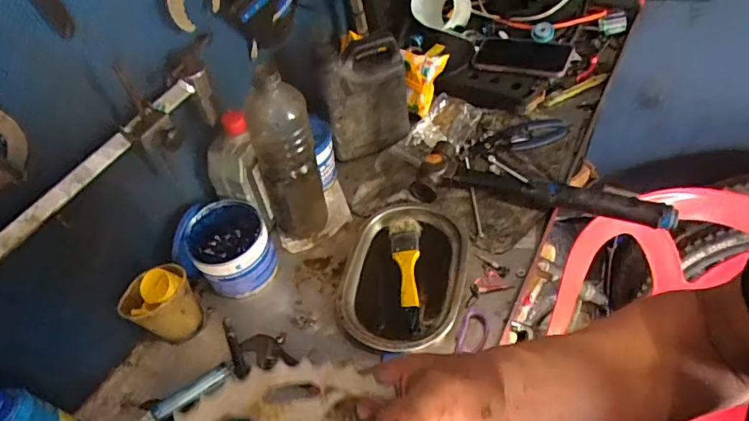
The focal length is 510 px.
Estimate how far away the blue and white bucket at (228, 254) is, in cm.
68.5
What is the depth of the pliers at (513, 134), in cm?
81.7
